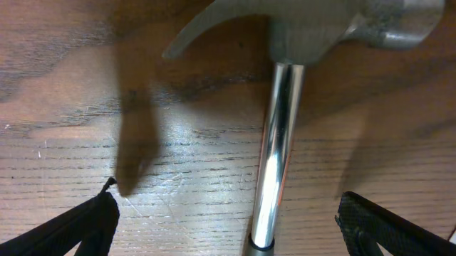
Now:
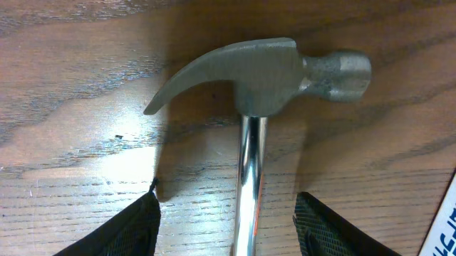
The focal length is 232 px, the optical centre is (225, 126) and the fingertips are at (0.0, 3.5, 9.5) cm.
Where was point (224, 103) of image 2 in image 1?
[253, 54]
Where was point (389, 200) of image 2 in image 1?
[428, 173]
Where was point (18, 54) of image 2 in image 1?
out of view
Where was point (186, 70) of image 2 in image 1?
[215, 2]
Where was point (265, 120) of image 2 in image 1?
[302, 70]
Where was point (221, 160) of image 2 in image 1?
[245, 122]
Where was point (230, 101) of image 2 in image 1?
[260, 49]
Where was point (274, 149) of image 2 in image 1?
[306, 111]
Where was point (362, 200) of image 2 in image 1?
[398, 172]
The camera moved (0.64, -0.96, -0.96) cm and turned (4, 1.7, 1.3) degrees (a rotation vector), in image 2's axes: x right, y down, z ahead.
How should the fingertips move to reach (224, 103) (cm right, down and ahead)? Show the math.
In image 1: (253, 54)
Lens distortion: small
With the camera's turn undone = (253, 54) rotated by (-4, -1.7, -1.3) degrees = (244, 71)
Shift in y = 71 - 103 = -32 px
Pixels from centre = 71 - 126 = -55 px
Depth = (focal length × move down - pixels from centre × move ahead) / shift = (232 × (-0.96) - (-55) × (-0.96)) / (-32) = (-222.72 - 52.8) / (-32) = -275.52 / (-32) = 8.6 cm
Right of the camera = (x - centre x) × depth / focal length = (224 - 225) × 8.6 / 232 = 0.0 cm
Down from the camera = (y - centre y) × depth / focal length = (103 - 126) × 8.6 / 232 = -0.9 cm
From the fingertips = (right, down, depth) - fingertips = (0.0, -0.9, 8.6) - (0.0, 3.5, 9.5) = (0.0, -4.4, -0.9) cm
Would the fingertips close on that exact spot? no
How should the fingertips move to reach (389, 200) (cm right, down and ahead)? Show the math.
In image 1: (428, 173)
Lens distortion: small
With the camera's turn undone = (428, 173) rotated by (-4, -1.7, -1.3) degrees = (420, 184)
Shift in x = 420 - 389 = 31 px
Pixels from centre = 420 - 225 = 195 px
Depth = (focal length × move right - pixels from centre × move ahead) / shift = (232 × 0.64 - 195 × (-0.96)) / 31 = (148.48 - (-187.2)) / 31 = 335.68 / 31 = 10.8 cm
Right of the camera = (x - centre x) × depth / focal length = (389 - 225) × 10.8 / 232 = 7.6 cm
Down from the camera = (y - centre y) × depth / focal length = (200 - 126) × 10.8 / 232 = 3.4 cm
From the fingertips = (right, down, depth) - fingertips = (7.6, 3.4, 10.8) - (0.0, 3.5, 9.5) = (7.6, -0.1, 1.3) cm
Would the fingertips close on that exact spot? no
